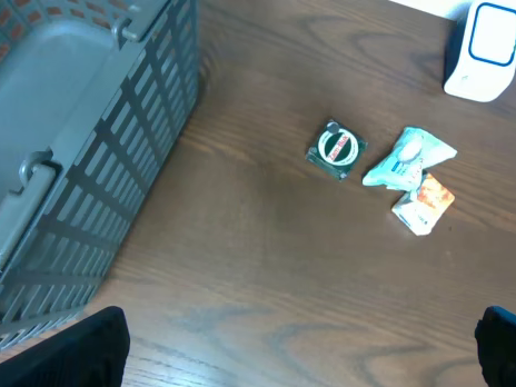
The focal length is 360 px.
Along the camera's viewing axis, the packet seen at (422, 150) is 49 centimetres out.
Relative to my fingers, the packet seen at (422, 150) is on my right.
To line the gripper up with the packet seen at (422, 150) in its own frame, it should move 17 centimetres to the right and 8 centimetres down.
